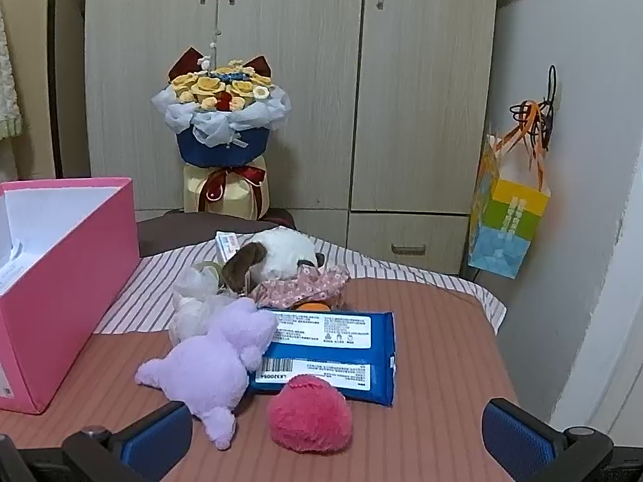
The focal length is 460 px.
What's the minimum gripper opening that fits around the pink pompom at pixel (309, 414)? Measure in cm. About 5.8 centimeters across.
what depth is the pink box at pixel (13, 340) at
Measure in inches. Depth: 10.7 inches.
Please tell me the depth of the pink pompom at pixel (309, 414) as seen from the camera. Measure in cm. It's about 30.5 centimeters away.
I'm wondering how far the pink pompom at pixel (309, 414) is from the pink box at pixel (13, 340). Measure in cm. I get 22.0 centimeters.
